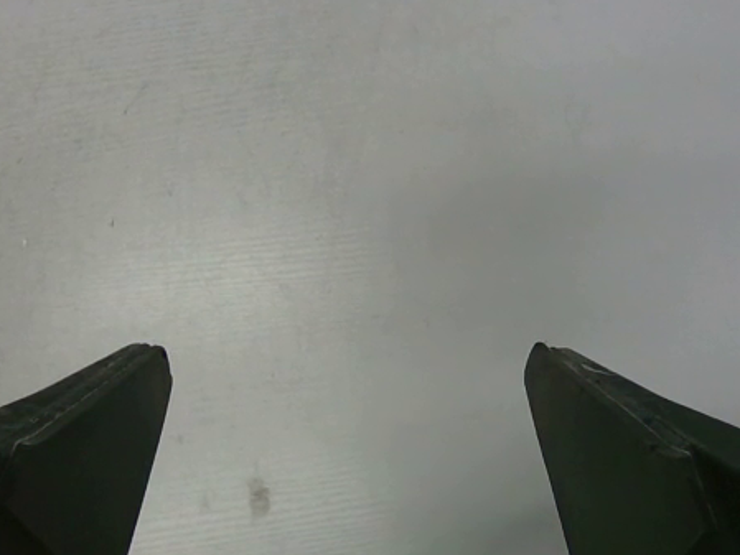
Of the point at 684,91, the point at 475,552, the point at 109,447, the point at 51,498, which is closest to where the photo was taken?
the point at 51,498

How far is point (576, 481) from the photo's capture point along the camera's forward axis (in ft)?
0.398

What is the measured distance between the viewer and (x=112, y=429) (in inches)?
4.67

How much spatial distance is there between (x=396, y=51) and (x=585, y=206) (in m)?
0.143

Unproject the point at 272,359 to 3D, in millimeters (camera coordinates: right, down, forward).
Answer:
(-55, 46, 364)

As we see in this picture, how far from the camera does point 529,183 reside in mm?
373

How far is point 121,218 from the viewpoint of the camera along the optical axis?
1.234 ft

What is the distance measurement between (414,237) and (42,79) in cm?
24.8

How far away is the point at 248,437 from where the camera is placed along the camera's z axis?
0.360m

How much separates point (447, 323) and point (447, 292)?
0.018 m

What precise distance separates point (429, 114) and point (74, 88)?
0.216 metres

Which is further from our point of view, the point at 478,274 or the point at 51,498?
the point at 478,274

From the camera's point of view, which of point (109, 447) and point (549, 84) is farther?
point (549, 84)

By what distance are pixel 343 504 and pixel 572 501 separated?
0.250 metres

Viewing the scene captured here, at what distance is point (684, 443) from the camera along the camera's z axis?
0.286ft

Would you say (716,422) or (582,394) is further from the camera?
(582,394)

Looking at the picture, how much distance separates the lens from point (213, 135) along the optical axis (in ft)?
1.249

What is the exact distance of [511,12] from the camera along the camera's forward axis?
38.6cm

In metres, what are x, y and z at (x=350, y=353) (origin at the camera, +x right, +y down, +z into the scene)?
(-0.011, 0.042, 0.364)

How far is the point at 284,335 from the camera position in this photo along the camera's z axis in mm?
366

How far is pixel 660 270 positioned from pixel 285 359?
215mm

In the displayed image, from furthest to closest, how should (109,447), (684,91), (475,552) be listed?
(684,91) → (475,552) → (109,447)

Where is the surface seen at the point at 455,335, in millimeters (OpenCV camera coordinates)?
(47, 32, 364)
